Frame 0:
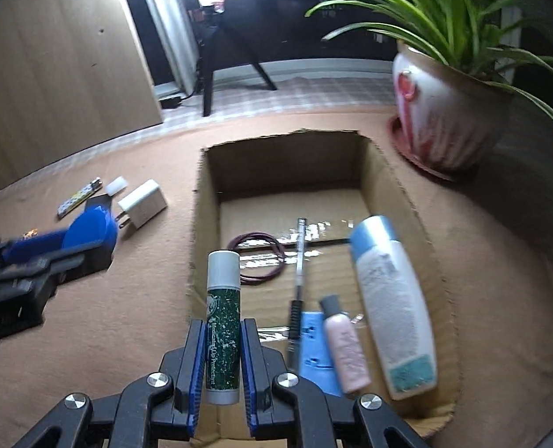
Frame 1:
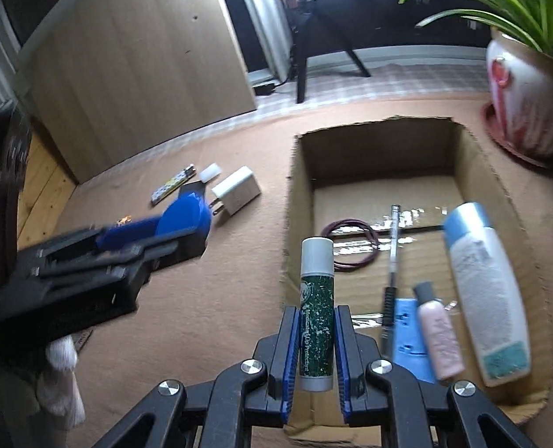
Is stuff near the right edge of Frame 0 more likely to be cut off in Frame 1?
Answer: yes
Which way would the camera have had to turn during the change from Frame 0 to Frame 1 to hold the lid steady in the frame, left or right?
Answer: right
